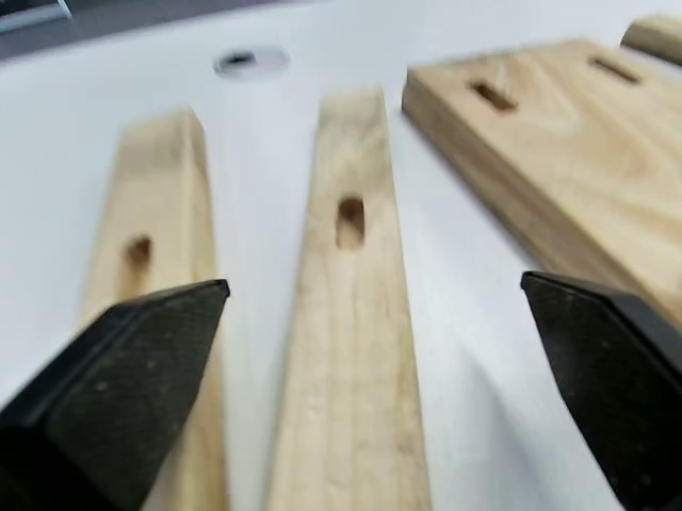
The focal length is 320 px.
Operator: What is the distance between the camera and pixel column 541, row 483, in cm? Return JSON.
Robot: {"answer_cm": 9.5}
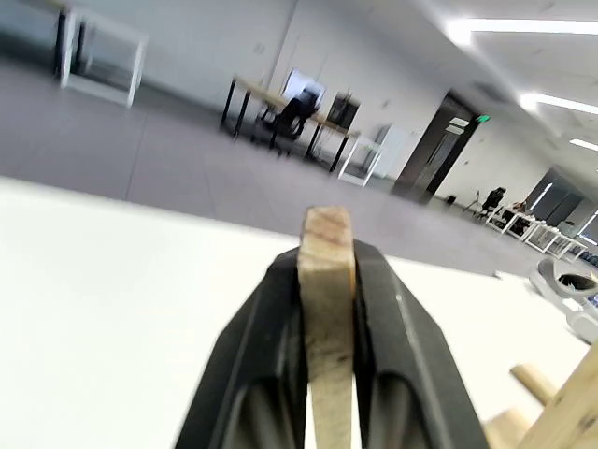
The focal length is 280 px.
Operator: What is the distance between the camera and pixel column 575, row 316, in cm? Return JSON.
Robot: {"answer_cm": 74.7}
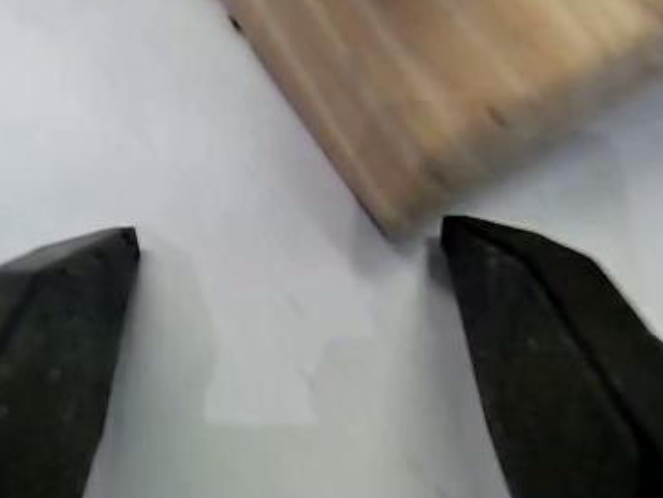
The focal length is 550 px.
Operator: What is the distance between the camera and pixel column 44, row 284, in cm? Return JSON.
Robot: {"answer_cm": 6.5}
